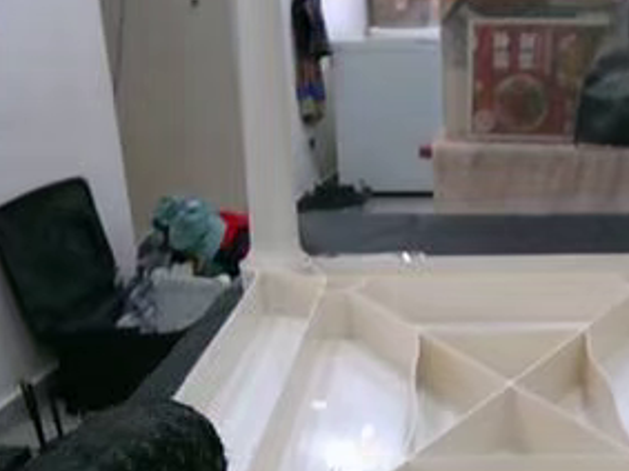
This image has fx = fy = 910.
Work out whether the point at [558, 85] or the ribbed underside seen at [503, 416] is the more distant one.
Of the point at [558, 85] and the ribbed underside seen at [503, 416], the more remote from the camera is the point at [558, 85].
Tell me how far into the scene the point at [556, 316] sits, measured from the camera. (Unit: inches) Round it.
The point at [556, 316] is at a depth of 24 in.
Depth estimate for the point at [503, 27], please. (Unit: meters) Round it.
From the lens, the point at [503, 27] is about 1.34 m away.
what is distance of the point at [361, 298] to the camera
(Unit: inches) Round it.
The distance from the camera to the point at [361, 298] is 23 in.
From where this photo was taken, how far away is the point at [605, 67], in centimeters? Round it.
From the lens, the point at [605, 67] is about 130 cm away.
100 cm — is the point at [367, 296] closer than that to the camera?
yes
